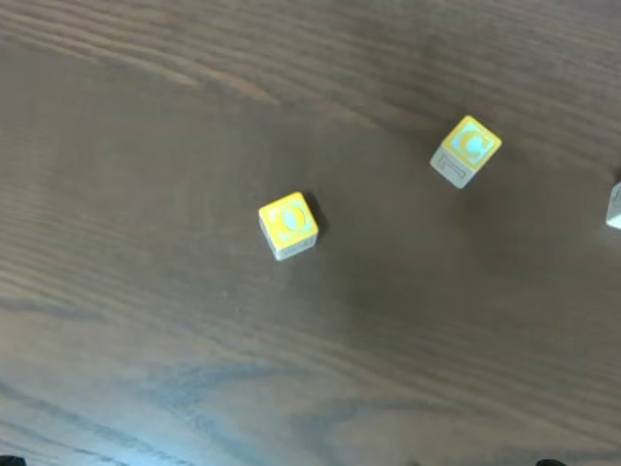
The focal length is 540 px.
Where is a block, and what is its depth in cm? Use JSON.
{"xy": [469, 146], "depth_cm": 34.9}
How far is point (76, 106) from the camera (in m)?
0.39
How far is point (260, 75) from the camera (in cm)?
39.2
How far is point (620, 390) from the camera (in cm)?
35.0
